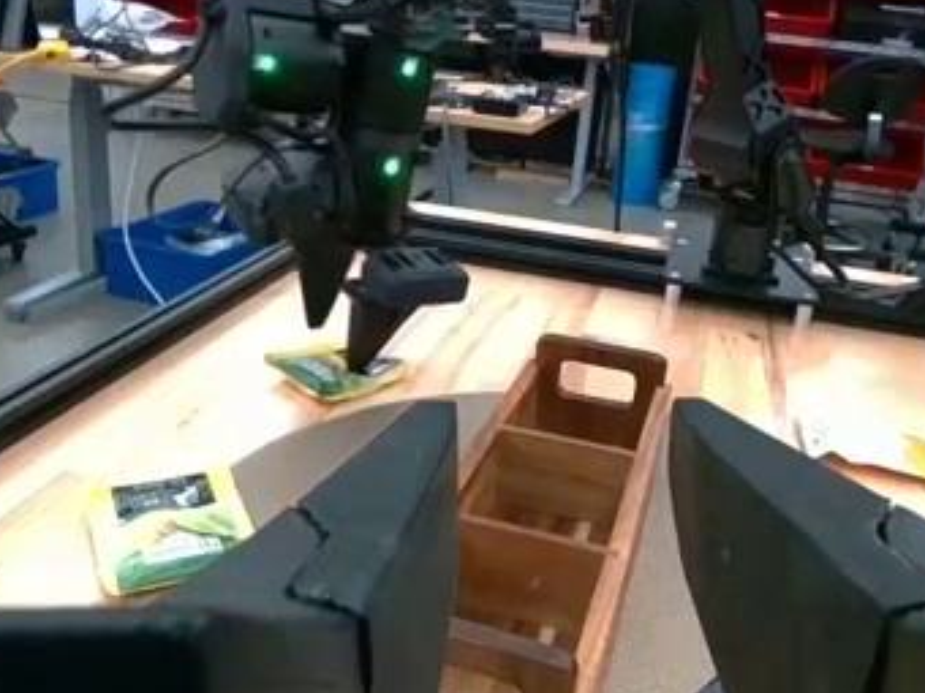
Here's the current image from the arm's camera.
Compared with the jaws, the yellow-green packet at pixel [164, 523] is off to the left.
To bring the jaws onto the tray at pixel [556, 474] vertically in the wrist view, the gripper should travel 16 cm down.
